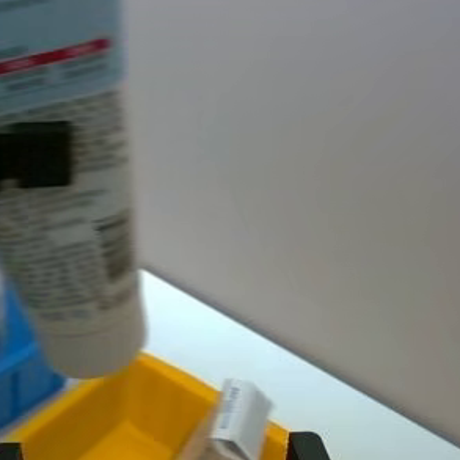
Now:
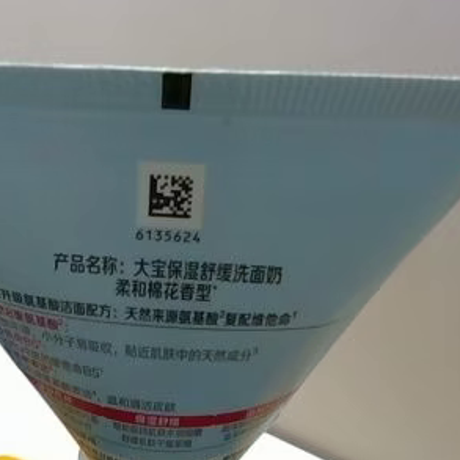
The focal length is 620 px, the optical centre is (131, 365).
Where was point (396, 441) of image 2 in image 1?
out of view
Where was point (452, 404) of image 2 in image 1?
out of view
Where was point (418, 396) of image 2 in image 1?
out of view
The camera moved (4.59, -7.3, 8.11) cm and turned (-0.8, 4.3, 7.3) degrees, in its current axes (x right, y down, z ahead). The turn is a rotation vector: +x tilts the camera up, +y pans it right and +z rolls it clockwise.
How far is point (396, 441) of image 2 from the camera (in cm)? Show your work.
Match in image 1: out of view, so can't triangulate
Depth by eye ≈ 46.8 cm
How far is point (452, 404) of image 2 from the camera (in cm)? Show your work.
Match in image 1: out of view, so can't triangulate
Depth by eye ≈ 42.5 cm
